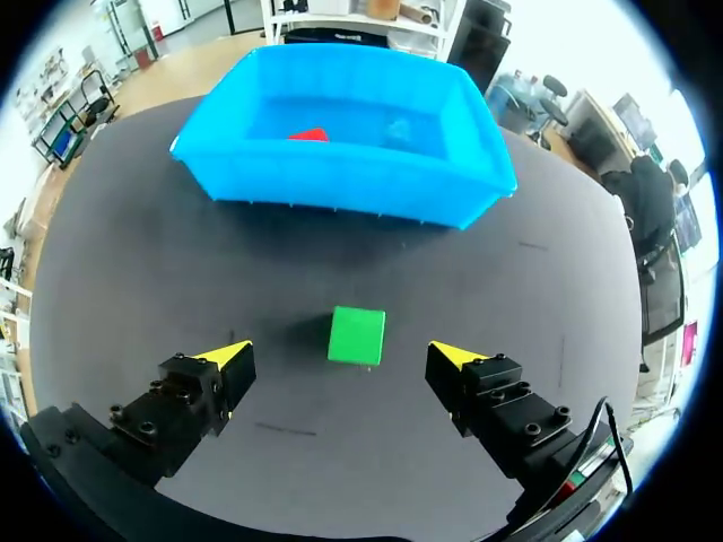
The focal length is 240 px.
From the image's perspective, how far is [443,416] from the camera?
0.453 feet

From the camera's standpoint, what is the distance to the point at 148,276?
15.7cm

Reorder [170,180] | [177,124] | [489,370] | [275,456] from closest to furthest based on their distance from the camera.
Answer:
[489,370]
[275,456]
[170,180]
[177,124]

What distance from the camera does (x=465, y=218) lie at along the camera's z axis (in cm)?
16.6

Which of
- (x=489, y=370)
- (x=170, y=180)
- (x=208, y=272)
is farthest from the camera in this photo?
(x=170, y=180)

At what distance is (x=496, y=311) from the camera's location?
6.47 inches

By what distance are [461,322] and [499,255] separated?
73 mm

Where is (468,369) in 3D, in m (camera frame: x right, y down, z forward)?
(0.043, 0.039, 0.073)

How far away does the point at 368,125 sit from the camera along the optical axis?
0.696ft

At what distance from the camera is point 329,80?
20.0cm

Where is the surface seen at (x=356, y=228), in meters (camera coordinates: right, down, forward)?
(0.006, -0.026, 0.179)

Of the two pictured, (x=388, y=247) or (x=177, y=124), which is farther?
(x=177, y=124)

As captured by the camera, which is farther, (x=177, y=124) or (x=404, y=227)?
(x=177, y=124)

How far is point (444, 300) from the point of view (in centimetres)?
16.5

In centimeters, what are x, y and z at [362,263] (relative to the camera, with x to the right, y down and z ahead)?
(0.9, 0.0, 17.0)

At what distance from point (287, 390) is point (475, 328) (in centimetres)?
14.3

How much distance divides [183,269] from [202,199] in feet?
0.21

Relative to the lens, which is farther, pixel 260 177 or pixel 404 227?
pixel 404 227

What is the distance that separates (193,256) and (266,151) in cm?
11.0

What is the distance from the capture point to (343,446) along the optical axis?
0.13m

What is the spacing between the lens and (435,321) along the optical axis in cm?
16.0

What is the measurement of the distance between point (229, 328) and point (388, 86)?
0.27 meters

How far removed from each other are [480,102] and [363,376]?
0.24 metres
